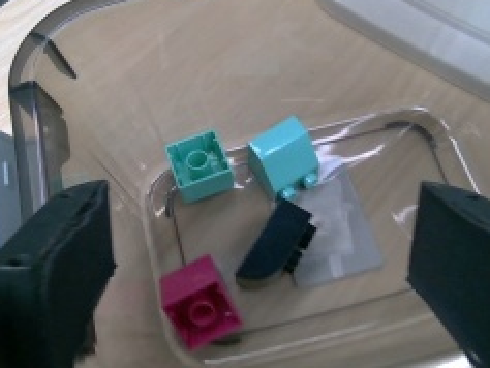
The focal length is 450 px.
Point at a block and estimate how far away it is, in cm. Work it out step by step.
Position in the image: (282, 158)
Opposite edges: (257, 178), (311, 144)
Apparent size = √((311 - 257)² + (178 - 144)²) = 64 px
True size ≈ 3.7 cm
Distance = focal length · true size / apparent size = 450 · 3.7 / 64 = 26.0 cm
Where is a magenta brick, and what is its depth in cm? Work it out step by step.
Position in the image: (197, 302)
Opposite edges: (181, 270), (213, 339)
Apparent size = √((213 - 181)² + (339 - 270)²) = 76 px
True size ≈ 3.9 cm
Distance = focal length · true size / apparent size = 450 · 3.9 / 76 = 23.1 cm
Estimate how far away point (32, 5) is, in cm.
34.6
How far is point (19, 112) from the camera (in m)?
0.161
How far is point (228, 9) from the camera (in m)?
0.196
